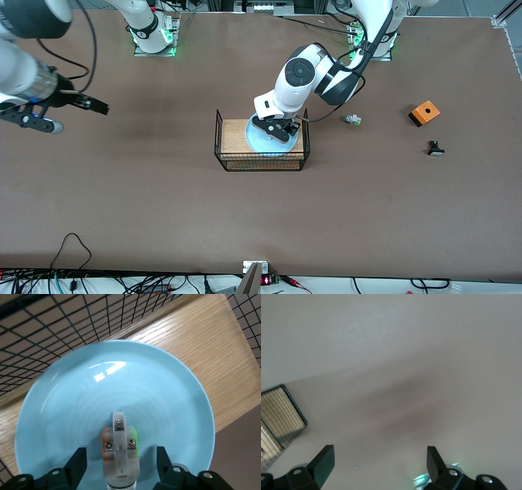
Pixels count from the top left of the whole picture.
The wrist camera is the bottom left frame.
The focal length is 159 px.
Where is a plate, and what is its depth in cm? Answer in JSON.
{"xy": [61, 404], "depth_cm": 15.1}
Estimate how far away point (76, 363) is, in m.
0.14
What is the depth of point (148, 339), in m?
0.16
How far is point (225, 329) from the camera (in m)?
0.17
